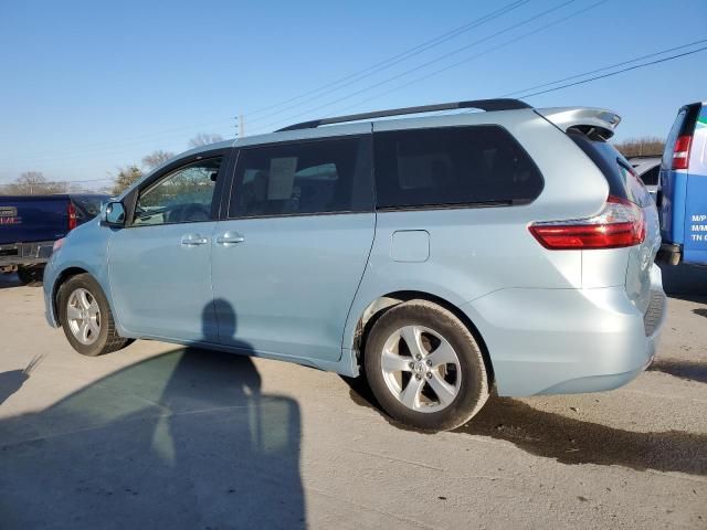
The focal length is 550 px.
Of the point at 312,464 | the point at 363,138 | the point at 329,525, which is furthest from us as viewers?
the point at 363,138

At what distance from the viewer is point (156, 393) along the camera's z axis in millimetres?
4047

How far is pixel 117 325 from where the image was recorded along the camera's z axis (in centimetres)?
466

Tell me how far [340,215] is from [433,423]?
4.55 ft

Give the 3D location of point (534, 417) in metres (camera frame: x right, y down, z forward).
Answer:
(1.15, 0.98, 3.50)

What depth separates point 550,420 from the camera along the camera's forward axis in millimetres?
3465

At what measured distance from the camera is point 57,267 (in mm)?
4945

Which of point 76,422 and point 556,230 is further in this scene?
point 76,422

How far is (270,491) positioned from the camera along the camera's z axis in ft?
8.91

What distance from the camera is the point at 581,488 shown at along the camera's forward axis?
2680 mm

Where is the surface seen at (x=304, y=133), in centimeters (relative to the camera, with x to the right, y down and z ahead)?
(-34, -91, 380)

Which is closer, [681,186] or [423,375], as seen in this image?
[423,375]

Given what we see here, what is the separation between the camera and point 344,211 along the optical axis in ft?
11.4

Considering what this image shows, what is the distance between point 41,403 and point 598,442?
372cm

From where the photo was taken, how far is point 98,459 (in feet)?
10.1

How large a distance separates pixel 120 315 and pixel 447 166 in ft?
9.94

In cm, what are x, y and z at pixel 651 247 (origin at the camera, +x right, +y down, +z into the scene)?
(179, -10, 330)

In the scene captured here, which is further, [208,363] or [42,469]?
[208,363]

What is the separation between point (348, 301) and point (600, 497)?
5.53 ft

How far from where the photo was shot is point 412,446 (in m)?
3.15

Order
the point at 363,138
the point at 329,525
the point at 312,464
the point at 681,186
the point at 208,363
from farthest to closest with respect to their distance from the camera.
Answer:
the point at 681,186
the point at 208,363
the point at 363,138
the point at 312,464
the point at 329,525

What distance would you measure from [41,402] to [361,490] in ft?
8.53

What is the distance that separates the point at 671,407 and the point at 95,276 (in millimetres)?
4500
